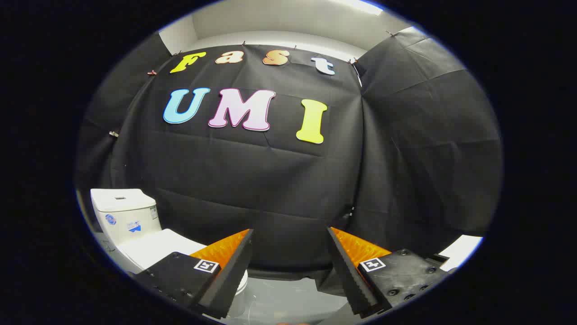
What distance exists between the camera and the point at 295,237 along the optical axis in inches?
28.86

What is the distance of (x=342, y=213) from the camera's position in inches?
32.31

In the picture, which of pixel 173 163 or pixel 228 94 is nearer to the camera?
pixel 173 163

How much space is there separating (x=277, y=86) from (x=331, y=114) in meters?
0.392

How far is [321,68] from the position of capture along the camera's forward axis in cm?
85.0

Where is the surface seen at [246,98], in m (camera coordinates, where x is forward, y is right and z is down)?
(0.744, -0.265, -0.470)

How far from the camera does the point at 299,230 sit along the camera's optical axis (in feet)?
2.433

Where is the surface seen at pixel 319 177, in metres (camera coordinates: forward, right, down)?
(0.785, 0.148, 0.056)

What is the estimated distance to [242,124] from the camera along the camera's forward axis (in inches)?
28.58

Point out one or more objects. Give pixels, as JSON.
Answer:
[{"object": "pale glossy floor", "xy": [284, 300]}, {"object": "lid", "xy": [155, 248]}]

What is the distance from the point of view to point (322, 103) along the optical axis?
828 mm

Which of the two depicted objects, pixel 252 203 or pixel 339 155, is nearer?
pixel 252 203

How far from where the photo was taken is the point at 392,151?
65.5 cm

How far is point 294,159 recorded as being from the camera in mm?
765

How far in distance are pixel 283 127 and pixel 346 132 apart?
0.387m

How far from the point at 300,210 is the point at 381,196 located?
454mm

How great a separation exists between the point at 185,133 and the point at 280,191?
66.5cm
